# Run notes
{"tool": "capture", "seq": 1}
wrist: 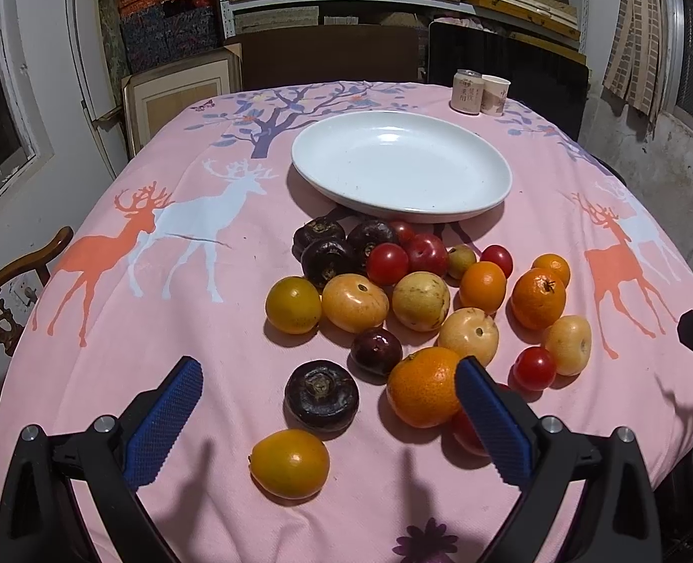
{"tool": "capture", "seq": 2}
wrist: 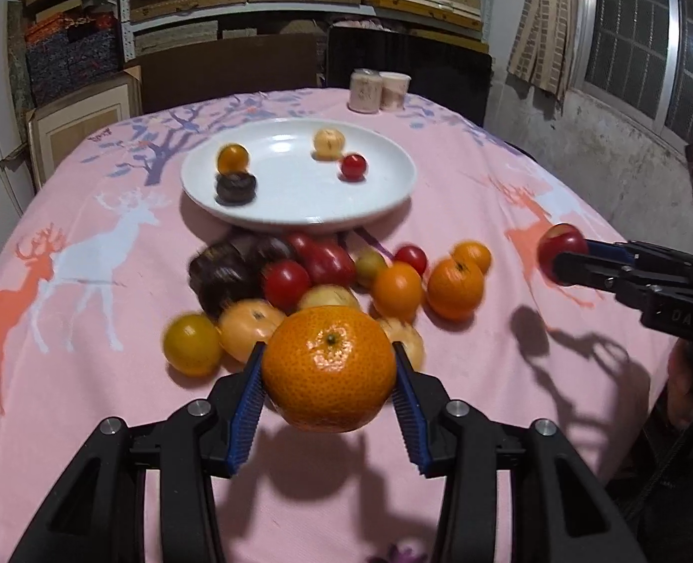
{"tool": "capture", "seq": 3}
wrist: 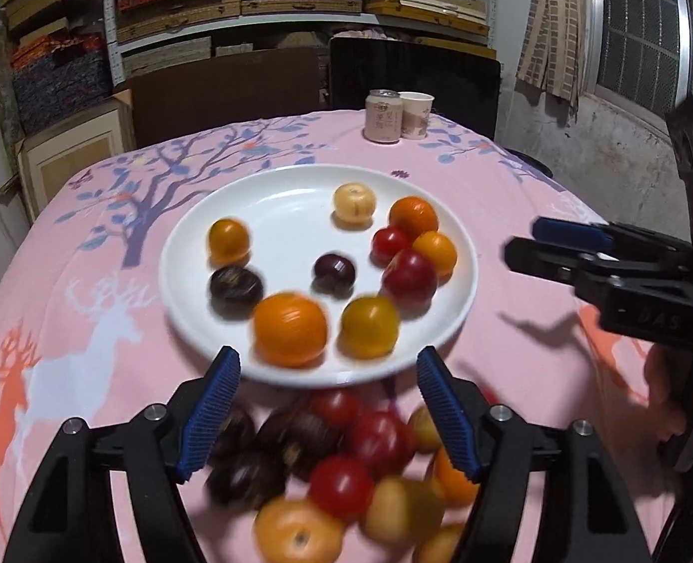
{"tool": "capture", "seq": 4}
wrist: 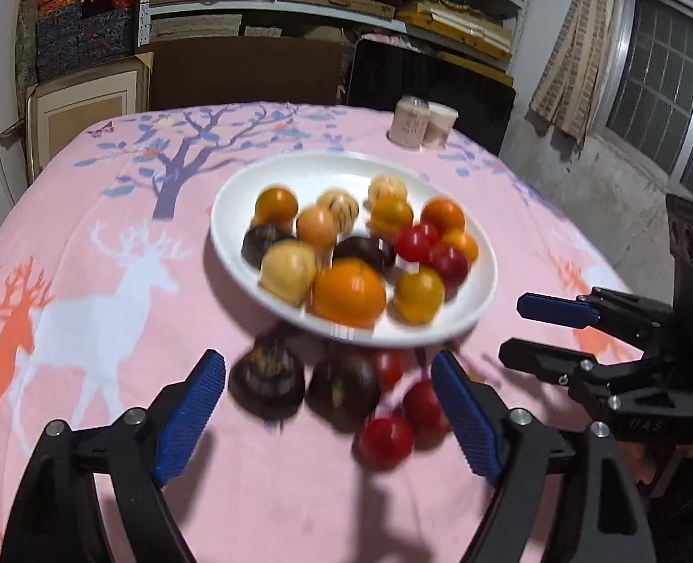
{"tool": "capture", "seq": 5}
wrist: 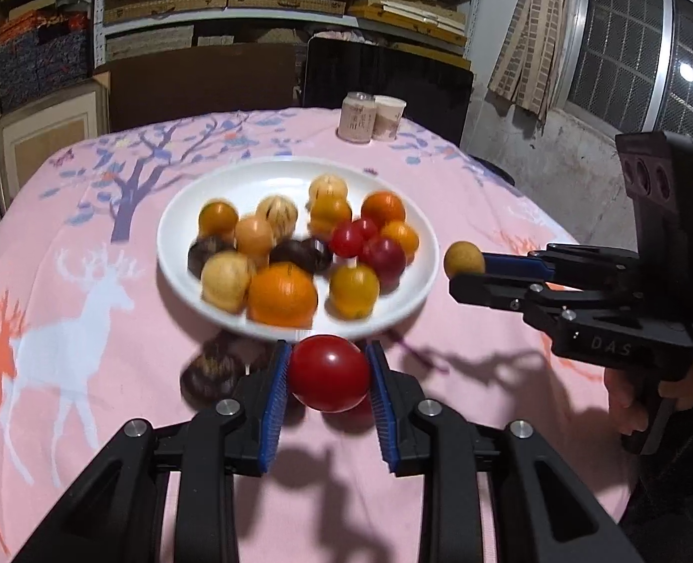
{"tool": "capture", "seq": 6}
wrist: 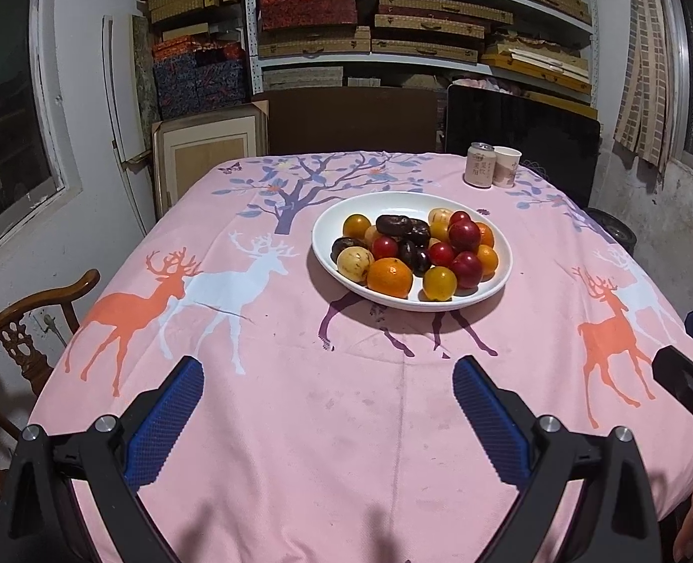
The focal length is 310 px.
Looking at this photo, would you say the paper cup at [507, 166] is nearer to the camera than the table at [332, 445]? no
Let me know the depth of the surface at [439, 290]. about 304 millimeters
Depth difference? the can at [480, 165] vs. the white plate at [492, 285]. about 258 millimeters
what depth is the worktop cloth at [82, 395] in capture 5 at about 141 millimeters
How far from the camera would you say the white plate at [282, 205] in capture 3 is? about 312 millimeters
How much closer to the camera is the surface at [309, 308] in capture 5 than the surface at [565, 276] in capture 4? 138 millimeters
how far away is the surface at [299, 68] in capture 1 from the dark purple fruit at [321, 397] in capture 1 about 1442 millimeters
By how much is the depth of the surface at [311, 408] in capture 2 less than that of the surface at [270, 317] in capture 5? 104 millimeters
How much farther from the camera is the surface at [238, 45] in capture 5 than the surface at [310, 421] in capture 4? 782 millimeters
